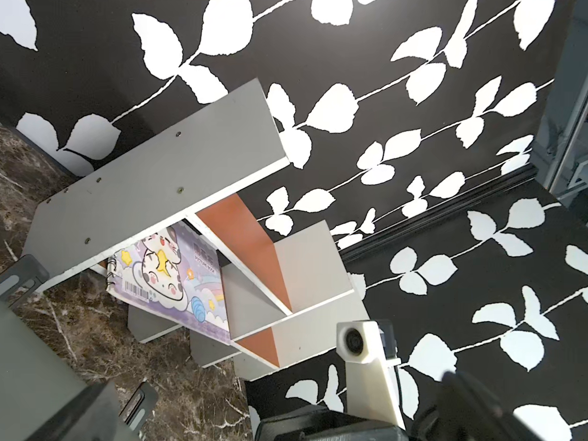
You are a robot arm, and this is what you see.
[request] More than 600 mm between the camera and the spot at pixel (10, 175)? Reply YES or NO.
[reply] NO
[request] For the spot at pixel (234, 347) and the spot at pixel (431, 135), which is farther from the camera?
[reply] spot at pixel (431, 135)
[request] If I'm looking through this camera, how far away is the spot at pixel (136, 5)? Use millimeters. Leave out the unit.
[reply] 410
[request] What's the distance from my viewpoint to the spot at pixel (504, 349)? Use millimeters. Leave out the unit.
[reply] 767
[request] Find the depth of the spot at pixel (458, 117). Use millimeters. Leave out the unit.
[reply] 736
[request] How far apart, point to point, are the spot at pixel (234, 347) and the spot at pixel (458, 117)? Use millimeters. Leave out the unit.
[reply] 670
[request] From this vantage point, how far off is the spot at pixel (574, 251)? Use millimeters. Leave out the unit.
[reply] 820
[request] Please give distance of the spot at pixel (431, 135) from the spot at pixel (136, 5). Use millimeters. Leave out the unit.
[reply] 633
